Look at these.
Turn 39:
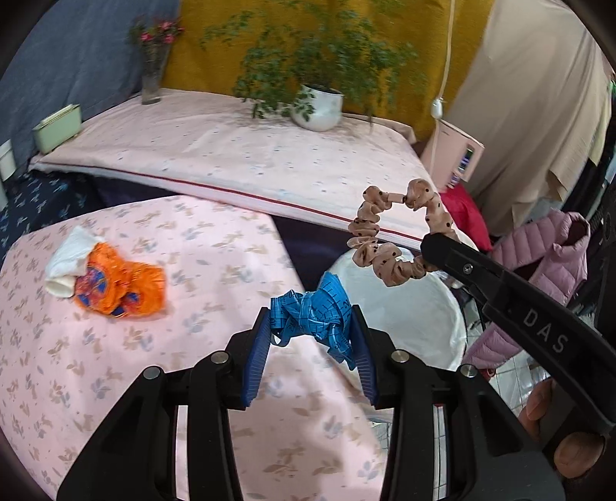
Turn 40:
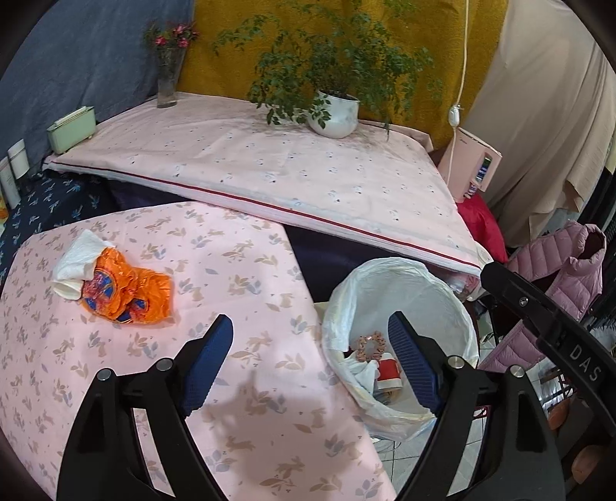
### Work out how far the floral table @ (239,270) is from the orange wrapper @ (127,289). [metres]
0.162 m

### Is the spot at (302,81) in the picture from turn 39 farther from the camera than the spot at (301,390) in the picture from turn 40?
Yes

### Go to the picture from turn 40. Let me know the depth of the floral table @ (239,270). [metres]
0.328 m

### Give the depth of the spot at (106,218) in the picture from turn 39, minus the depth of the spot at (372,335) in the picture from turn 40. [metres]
-0.150 m

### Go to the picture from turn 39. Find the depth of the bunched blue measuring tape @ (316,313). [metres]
0.106 m

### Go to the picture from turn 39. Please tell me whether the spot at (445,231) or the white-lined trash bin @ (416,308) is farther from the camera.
The white-lined trash bin @ (416,308)

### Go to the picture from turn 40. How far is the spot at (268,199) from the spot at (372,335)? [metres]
0.345 m

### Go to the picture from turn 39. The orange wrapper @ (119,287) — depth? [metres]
0.225 m

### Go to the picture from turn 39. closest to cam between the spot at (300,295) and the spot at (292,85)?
The spot at (300,295)

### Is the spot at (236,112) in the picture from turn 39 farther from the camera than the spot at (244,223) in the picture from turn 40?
Yes

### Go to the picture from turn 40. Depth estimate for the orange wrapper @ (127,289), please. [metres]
0.231 m

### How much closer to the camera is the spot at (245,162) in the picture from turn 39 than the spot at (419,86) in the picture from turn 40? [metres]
0.193 m

